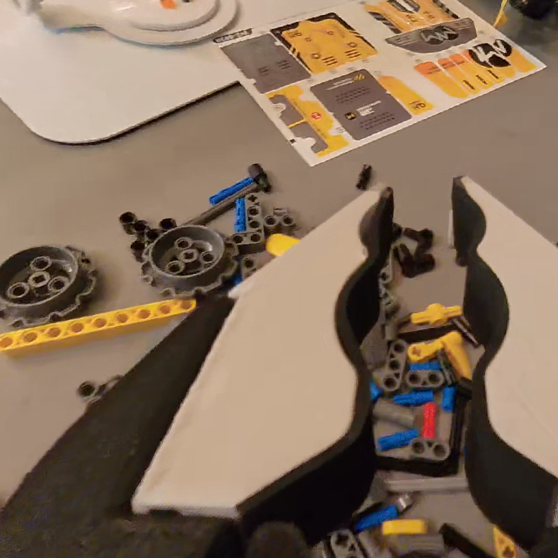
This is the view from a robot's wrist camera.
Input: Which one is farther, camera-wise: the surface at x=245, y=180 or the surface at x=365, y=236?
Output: The surface at x=245, y=180.
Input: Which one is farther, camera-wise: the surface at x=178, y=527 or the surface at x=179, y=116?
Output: The surface at x=179, y=116.
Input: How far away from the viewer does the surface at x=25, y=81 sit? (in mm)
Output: 345 millimetres.
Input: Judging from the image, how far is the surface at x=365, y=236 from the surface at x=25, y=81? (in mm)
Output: 296 millimetres.
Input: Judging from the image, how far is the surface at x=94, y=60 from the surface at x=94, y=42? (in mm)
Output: 18 millimetres.
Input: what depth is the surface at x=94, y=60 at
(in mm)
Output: 355 millimetres.
